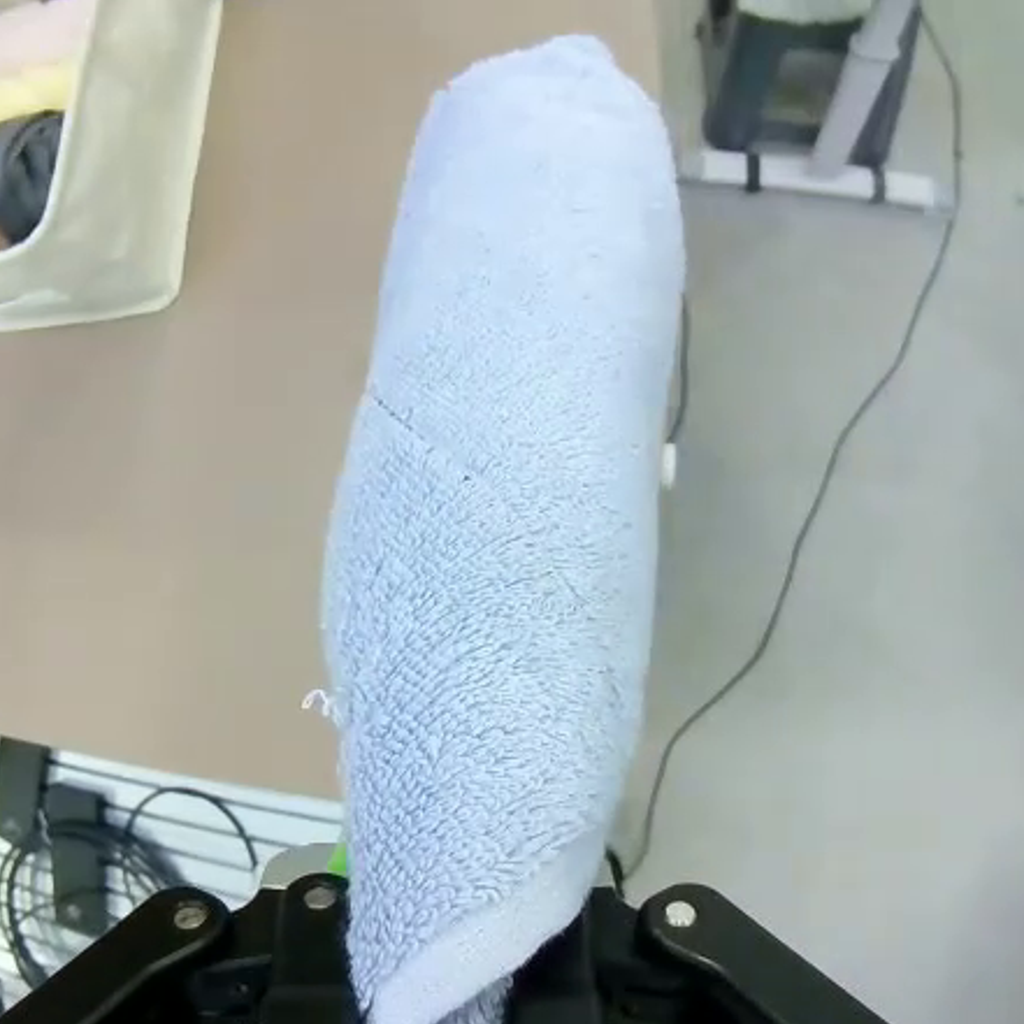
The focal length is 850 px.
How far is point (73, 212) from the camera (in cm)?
43.3
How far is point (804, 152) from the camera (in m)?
1.210
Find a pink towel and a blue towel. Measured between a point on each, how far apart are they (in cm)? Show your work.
Pink towel: pixel (35, 33), depth ≈ 50.1 cm
Blue towel: pixel (491, 577), depth ≈ 11.5 cm
Gap across the image ≈ 51.4 cm
Depth gap = 50.1 − 11.5 = 38.6 cm
Distance = √(gap across the image² + depth gap²) = √(51.4² + 38.6²) = 64.3 cm
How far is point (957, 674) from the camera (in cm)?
122.7
